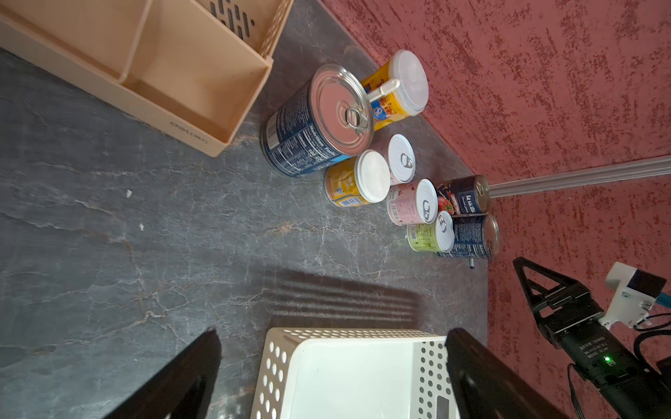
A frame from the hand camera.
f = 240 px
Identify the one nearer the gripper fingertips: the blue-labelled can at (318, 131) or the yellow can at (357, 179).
blue-labelled can
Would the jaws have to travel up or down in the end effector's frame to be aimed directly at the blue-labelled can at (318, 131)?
up
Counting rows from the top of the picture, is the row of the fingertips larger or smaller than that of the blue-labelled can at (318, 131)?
larger
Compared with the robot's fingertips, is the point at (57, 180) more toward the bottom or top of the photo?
top
